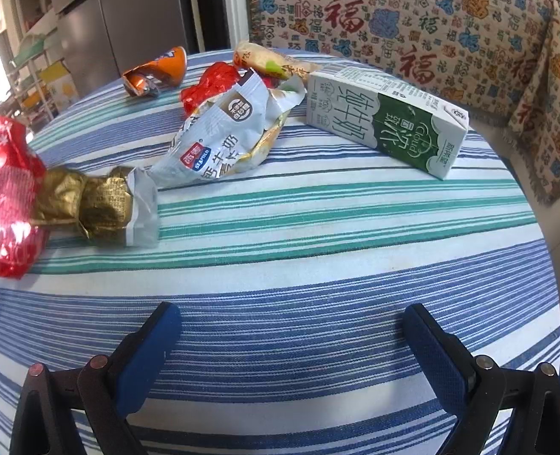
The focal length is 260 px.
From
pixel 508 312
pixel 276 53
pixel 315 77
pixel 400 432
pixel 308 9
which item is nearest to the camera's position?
pixel 400 432

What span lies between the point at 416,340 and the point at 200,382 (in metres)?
0.09

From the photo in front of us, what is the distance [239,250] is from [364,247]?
2.53 inches

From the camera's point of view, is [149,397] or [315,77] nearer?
[149,397]

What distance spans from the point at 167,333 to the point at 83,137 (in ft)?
0.91

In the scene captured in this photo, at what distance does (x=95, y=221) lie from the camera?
0.396 feet

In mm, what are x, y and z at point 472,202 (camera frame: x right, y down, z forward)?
(134, -18, 147)

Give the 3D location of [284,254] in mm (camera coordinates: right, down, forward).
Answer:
(2, 13, 130)

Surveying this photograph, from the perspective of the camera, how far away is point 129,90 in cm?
24.0

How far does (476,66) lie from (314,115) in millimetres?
752

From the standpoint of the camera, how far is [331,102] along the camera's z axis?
0.563ft

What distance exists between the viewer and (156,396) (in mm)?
88

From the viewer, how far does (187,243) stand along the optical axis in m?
0.14

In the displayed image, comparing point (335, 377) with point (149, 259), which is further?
point (149, 259)

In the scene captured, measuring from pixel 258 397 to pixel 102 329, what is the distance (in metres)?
0.09

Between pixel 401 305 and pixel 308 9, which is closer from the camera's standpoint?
pixel 401 305

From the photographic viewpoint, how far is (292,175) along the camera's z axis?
0.540ft

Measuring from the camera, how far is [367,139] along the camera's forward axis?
0.576 ft

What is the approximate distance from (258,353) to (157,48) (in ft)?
3.38

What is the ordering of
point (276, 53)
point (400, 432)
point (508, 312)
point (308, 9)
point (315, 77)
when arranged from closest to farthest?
1. point (400, 432)
2. point (508, 312)
3. point (315, 77)
4. point (276, 53)
5. point (308, 9)

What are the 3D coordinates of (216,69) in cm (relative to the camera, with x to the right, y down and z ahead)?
(-5.6, -13.7, 19.3)

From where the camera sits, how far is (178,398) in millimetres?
88

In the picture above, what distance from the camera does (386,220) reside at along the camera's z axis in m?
0.14
